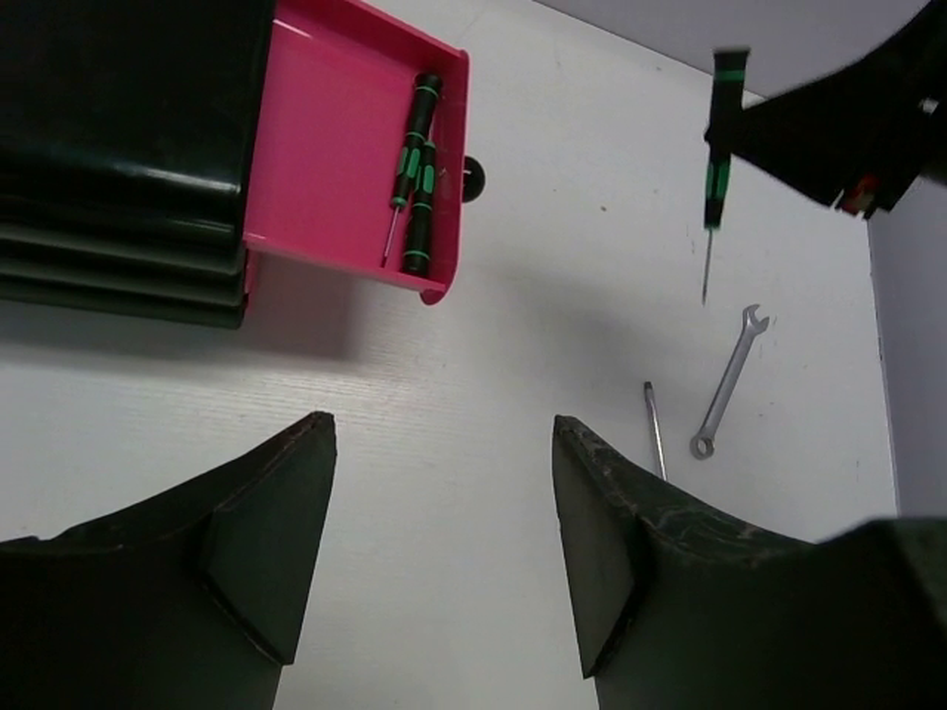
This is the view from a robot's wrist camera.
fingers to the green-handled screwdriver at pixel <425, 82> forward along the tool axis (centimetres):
30.4
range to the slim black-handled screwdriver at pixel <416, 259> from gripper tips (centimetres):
21.8
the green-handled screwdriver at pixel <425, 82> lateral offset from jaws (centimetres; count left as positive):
2.1
